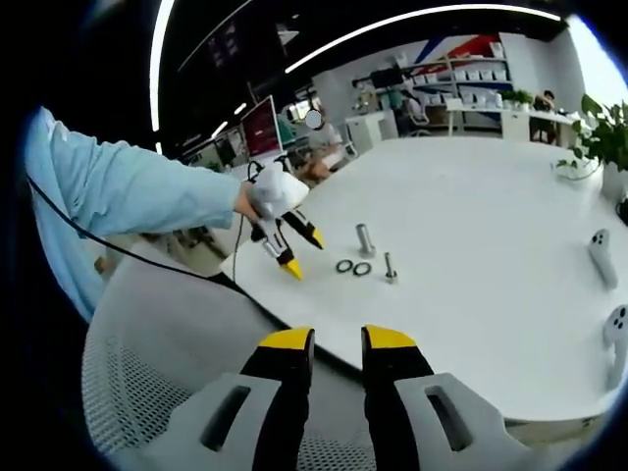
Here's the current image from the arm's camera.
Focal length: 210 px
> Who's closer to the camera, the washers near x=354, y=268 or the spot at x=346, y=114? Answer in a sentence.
Of the washers near x=354, y=268 and the spot at x=346, y=114, the camera is closer to the washers near x=354, y=268.
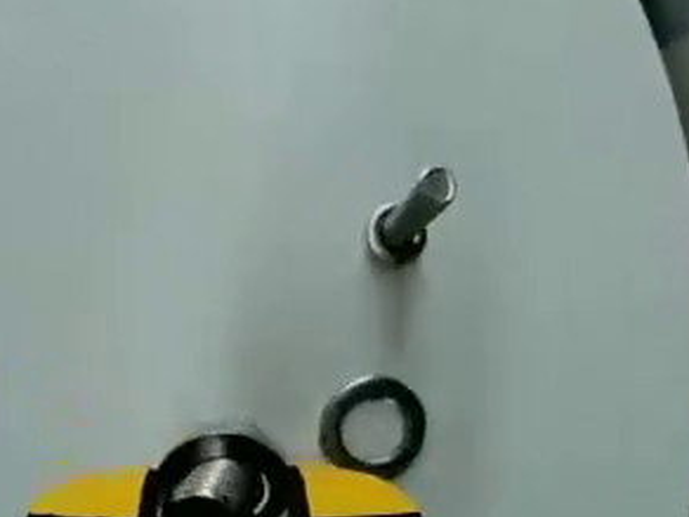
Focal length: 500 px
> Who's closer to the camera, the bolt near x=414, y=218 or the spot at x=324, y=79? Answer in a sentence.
Of the bolt near x=414, y=218 and the spot at x=324, y=79, the camera is closer to the bolt near x=414, y=218.
